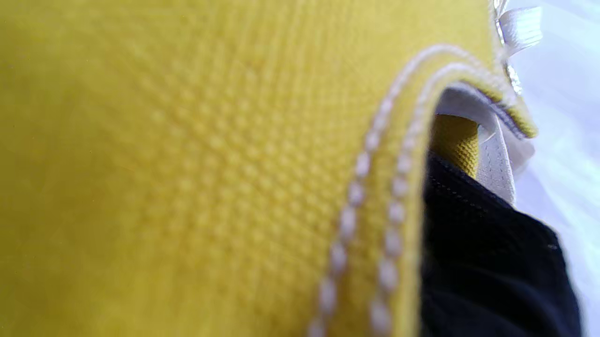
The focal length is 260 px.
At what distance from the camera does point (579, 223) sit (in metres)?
0.346

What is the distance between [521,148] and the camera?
378 millimetres

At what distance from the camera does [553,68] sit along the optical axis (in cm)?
39.9

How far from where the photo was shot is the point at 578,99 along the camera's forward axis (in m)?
0.382

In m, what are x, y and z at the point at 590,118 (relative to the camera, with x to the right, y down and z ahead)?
(0.445, -0.077, 0.374)

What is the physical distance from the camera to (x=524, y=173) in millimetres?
368

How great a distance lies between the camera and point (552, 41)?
1.334 ft

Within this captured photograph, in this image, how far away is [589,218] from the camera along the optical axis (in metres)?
0.346

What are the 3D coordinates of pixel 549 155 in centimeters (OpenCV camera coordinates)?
(37.7, -2.1, 37.2)

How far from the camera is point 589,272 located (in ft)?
1.084

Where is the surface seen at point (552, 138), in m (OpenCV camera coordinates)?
(0.388, -0.047, 0.378)

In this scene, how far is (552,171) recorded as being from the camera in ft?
1.200
